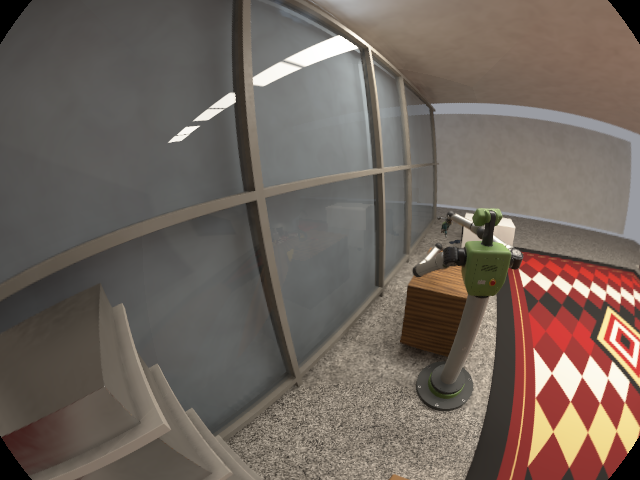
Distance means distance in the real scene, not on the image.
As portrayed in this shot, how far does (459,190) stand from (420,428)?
842.5cm

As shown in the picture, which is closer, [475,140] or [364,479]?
[364,479]

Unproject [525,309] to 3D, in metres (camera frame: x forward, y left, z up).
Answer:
(2.019, -2.729, -0.923)

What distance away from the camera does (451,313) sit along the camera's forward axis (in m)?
1.631

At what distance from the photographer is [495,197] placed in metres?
6.544

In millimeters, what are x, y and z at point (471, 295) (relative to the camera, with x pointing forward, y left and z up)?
(1120, -911, -334)

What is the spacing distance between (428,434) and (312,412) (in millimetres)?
949

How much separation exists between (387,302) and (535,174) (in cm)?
787.7

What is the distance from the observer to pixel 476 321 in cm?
114.1

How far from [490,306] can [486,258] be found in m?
2.022

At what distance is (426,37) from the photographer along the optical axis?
1.880m

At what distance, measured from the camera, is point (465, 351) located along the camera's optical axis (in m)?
1.236

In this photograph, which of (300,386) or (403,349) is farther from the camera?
(403,349)

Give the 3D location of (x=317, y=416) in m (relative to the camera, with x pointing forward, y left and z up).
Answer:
(1.434, 0.020, -1.421)

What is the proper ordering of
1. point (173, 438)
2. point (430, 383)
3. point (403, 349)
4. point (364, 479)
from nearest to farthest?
point (173, 438), point (364, 479), point (430, 383), point (403, 349)

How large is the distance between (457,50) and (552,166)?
265.91 inches

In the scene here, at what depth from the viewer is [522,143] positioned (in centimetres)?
519.1

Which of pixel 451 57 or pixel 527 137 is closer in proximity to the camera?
pixel 451 57

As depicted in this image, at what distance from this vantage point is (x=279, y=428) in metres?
1.329

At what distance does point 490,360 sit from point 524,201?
7.633 m

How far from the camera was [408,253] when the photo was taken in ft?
12.392

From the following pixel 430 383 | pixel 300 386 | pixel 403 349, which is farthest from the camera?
pixel 403 349

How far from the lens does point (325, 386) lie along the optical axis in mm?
1729
